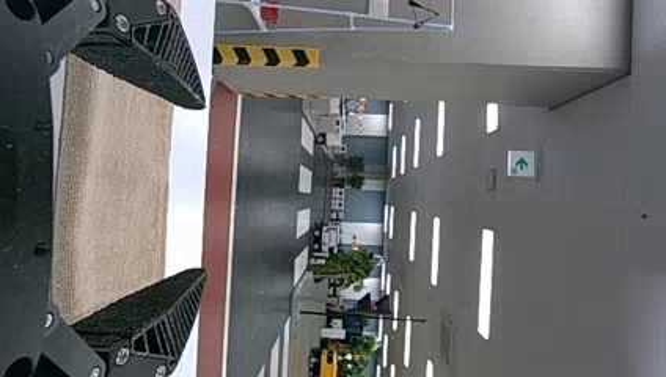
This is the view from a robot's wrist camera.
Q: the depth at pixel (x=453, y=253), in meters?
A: 5.39 m.
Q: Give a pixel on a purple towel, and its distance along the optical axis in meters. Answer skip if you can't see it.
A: skip
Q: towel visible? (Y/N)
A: Y.
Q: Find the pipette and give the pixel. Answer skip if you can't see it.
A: skip
